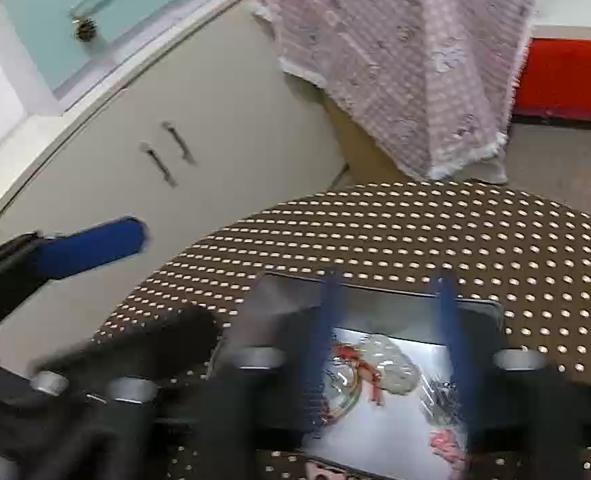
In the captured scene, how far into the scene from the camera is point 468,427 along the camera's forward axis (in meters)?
0.068

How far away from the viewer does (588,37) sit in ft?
2.928

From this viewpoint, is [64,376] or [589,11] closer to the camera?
[64,376]

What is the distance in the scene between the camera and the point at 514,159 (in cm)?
118.1

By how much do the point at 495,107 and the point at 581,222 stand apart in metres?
0.829

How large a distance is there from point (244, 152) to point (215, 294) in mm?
735

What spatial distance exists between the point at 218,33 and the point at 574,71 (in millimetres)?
1008

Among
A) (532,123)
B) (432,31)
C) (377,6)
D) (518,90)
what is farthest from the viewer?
(532,123)

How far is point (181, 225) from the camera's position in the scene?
945 millimetres

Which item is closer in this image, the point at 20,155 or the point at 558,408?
the point at 558,408

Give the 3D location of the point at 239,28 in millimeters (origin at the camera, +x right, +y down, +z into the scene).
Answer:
(-152, -495, 920)

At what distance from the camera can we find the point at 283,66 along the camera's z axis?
1034mm

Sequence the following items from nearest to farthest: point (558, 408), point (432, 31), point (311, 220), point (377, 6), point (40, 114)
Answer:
point (558, 408)
point (311, 220)
point (432, 31)
point (377, 6)
point (40, 114)

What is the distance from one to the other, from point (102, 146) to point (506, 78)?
1.034m

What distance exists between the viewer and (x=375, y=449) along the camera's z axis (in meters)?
0.221

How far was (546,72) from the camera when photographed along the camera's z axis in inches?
40.23

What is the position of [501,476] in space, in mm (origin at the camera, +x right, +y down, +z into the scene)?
(99, 131, 180)

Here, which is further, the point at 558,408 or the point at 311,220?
the point at 311,220

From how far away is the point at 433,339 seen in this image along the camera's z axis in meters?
0.240

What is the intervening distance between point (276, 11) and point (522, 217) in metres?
0.883

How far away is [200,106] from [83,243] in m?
0.789

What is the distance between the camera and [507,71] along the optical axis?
1000mm

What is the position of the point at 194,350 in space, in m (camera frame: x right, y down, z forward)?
(-0.028, 0.030, 0.108)
